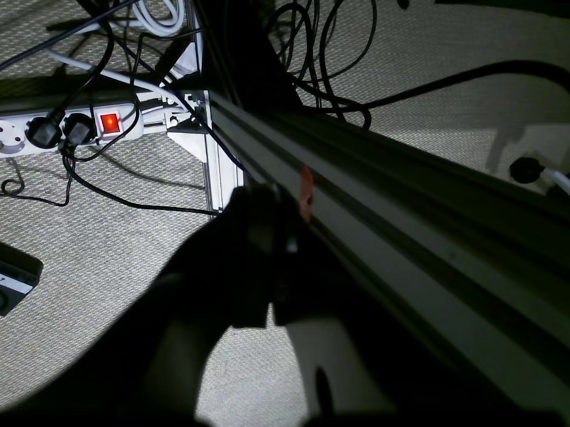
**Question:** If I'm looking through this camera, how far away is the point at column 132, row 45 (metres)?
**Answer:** Around 0.455 metres.

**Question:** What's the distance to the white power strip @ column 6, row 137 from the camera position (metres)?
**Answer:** I'd say 0.421 metres.

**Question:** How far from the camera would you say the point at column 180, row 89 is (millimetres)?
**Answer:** It's 465 millimetres away.

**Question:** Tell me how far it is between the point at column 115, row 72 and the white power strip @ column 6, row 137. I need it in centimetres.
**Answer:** Just about 17.9 centimetres.

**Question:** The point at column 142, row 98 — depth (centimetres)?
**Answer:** Roughly 46.3 centimetres.

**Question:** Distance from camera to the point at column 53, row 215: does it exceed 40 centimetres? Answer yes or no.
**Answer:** yes

